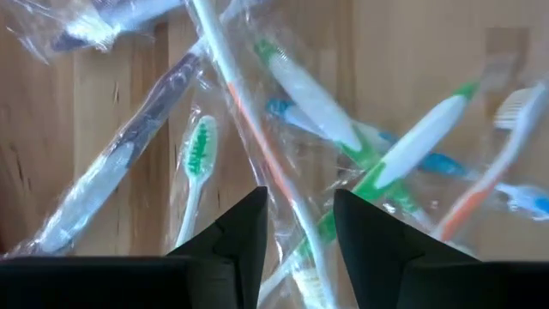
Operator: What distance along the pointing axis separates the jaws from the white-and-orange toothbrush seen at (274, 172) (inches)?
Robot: approx. 1.2 inches
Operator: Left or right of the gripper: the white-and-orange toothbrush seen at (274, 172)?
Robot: left
